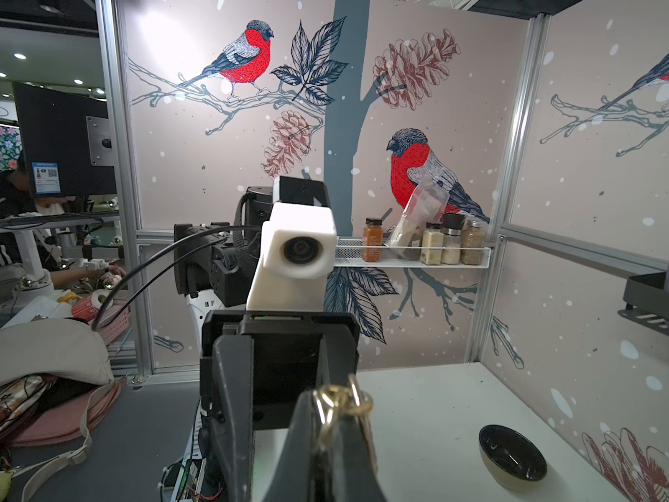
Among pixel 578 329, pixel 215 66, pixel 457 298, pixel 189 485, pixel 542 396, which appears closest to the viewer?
pixel 189 485

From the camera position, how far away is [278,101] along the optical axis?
2.249ft

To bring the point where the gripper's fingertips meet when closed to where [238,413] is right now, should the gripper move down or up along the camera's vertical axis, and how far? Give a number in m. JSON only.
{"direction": "down", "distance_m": 0.019}

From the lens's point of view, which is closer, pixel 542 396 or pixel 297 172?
pixel 297 172

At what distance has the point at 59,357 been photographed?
602mm

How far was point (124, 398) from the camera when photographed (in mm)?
673

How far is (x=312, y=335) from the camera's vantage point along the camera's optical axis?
0.176 metres

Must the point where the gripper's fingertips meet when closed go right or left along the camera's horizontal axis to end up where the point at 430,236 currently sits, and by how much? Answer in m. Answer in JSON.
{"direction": "right", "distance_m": 0.255}

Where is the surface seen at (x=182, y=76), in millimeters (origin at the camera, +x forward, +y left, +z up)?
(621, 348, 370)

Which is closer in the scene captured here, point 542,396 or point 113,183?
point 113,183

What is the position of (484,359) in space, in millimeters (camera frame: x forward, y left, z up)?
(973, -502, -338)

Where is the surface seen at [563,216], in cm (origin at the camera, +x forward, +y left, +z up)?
(72.6, -56.8, 8.0)

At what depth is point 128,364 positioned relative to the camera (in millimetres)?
781

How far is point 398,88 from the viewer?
0.740m

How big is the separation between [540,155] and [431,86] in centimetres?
34.1

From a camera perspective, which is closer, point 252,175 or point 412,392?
point 252,175

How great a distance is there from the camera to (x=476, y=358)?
3.250 ft

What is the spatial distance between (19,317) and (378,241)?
96.4 cm

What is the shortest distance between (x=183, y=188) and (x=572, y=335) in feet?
3.322

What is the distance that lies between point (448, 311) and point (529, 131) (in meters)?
0.545

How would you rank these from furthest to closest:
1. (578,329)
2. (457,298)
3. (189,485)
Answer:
(457,298) → (578,329) → (189,485)

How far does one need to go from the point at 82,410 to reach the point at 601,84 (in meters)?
1.312

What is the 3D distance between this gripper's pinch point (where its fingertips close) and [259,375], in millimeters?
97

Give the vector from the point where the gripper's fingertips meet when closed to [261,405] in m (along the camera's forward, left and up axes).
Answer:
(0.083, 0.043, -0.043)

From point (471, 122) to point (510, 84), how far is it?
5.58 inches

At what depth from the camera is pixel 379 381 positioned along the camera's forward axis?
81.6cm

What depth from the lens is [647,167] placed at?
1.891 ft
